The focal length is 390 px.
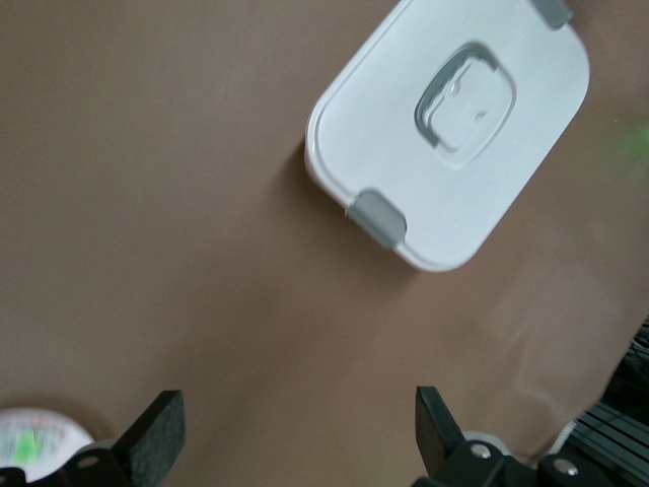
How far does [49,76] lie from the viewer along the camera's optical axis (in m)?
0.436

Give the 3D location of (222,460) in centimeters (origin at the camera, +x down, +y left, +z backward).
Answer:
(29.6, 14.6, -54.4)

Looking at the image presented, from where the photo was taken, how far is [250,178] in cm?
51.4

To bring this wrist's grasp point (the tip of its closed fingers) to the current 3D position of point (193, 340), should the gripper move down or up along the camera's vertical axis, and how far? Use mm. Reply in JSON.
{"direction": "down", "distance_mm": 59}

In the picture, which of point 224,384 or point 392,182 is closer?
point 392,182

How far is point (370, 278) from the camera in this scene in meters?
0.582

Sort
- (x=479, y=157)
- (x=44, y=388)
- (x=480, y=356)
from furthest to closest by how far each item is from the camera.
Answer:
(x=480, y=356) > (x=44, y=388) > (x=479, y=157)

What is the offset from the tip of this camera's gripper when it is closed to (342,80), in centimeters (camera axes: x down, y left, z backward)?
(-22.3, -2.4, -21.3)

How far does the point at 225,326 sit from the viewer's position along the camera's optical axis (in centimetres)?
52.5

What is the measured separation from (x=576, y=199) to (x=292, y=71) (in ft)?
1.746

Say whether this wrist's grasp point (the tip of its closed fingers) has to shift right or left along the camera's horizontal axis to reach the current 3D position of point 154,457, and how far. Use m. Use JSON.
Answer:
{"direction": "left", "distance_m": 0.045}

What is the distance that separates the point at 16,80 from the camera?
428 millimetres

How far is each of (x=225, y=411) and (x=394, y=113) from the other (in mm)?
440

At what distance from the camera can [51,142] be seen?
443 mm

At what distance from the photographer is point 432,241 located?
1.378 feet

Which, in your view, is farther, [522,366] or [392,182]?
[522,366]

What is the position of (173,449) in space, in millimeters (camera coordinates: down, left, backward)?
(73, 55, -140)

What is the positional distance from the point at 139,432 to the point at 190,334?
0.418m

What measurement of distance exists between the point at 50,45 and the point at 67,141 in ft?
0.342

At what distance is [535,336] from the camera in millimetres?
689

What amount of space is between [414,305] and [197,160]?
37.7cm

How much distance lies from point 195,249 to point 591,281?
27.26 inches

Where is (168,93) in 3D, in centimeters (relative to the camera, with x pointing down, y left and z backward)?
(-18.7, 19.3, -47.4)

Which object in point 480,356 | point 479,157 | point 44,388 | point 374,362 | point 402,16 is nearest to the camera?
point 402,16

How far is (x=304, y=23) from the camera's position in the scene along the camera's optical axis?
51.2cm

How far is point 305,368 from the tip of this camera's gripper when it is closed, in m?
0.418
